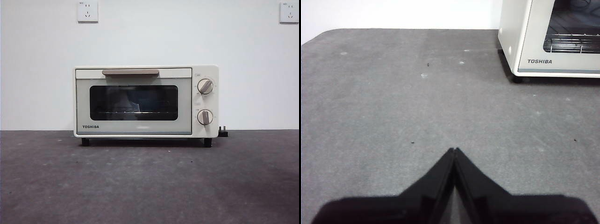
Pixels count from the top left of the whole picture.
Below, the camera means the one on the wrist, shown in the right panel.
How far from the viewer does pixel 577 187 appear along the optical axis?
0.229m

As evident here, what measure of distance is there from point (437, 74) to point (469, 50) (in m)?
0.152

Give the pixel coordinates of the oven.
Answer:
(548, 42)

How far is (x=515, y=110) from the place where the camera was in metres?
0.340

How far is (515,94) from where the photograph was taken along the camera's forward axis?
1.239 ft

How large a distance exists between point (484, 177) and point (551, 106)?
0.298 m

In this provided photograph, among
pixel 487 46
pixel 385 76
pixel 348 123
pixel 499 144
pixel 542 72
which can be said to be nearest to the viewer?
pixel 499 144

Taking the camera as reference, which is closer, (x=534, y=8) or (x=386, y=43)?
(x=534, y=8)

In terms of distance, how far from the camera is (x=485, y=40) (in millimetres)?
607

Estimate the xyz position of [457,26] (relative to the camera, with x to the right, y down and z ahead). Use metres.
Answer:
(0.012, -0.279, 0.692)

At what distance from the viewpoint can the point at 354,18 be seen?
66.6cm

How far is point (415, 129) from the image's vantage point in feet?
0.989

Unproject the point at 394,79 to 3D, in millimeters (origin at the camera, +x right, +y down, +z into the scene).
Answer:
(-117, -63, 415)

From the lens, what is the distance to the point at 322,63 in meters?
0.468

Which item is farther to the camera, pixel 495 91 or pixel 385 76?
pixel 385 76

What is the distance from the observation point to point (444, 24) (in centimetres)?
68.6

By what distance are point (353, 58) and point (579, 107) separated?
1.553 feet

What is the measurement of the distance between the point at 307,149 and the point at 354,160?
0.068m
